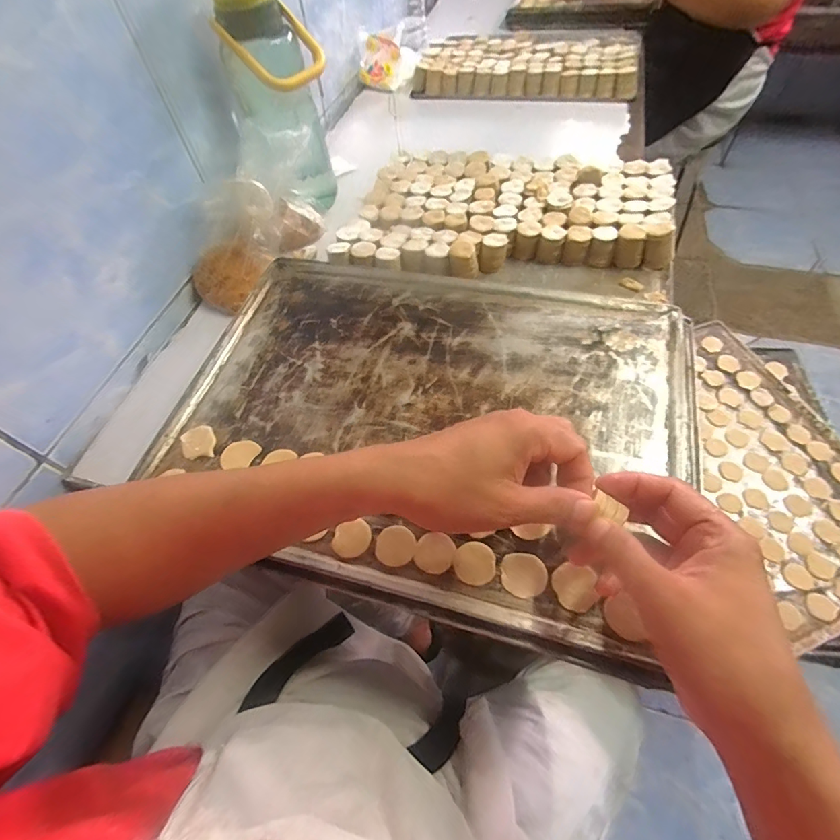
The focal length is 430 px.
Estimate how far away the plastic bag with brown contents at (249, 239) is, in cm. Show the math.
Edge pixels: (201, 302), (310, 205)
Physical span: about 20.0 cm
Span in the image = sqrt((310 - 201)^2 + (302 - 205)^2) = 146 px
Distance = focal length * physical span / span in the image = 430 * 20.0 / 146 = 58.9 cm
